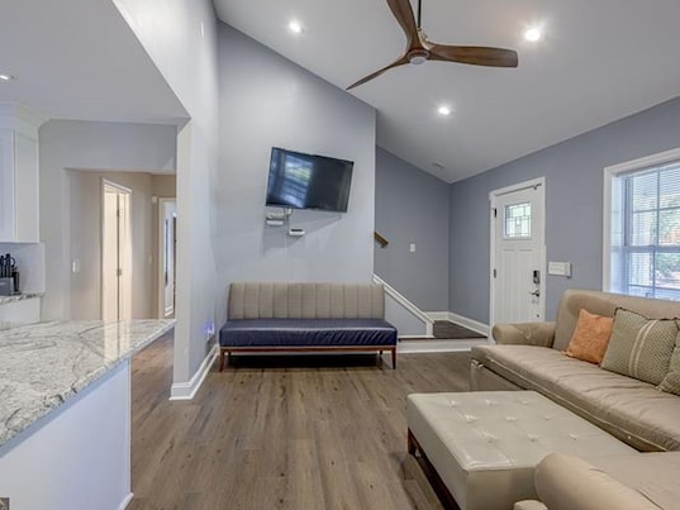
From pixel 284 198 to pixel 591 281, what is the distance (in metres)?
3.30

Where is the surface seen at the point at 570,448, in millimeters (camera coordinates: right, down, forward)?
(1040, 875, 1699)

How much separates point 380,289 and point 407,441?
2.32 meters

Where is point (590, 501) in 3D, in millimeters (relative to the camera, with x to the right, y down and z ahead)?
(707, 697, 1062)

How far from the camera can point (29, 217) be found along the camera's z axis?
332 cm

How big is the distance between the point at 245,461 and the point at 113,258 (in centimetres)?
387

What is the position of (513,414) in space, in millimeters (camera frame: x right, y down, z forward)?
(932, 858, 2019)

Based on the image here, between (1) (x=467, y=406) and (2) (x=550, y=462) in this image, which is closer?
(2) (x=550, y=462)

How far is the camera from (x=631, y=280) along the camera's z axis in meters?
3.34

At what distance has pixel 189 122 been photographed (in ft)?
10.4

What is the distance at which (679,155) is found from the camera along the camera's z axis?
2.84 m

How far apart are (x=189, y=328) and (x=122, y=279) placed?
2.62 meters

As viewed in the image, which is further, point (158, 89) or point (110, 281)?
point (110, 281)

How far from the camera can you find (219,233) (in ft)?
14.9

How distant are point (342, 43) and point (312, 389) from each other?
3.54 meters

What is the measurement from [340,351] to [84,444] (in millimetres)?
2838

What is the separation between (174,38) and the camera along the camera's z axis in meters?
2.62

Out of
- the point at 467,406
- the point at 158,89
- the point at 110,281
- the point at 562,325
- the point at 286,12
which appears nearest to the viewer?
the point at 467,406

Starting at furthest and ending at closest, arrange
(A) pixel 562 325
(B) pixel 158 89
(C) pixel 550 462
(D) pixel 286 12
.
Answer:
(D) pixel 286 12
(A) pixel 562 325
(B) pixel 158 89
(C) pixel 550 462

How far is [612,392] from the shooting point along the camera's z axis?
7.10ft

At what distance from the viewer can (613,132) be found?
3.39 metres

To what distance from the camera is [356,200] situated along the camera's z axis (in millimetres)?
4834

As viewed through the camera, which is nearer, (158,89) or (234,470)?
(234,470)
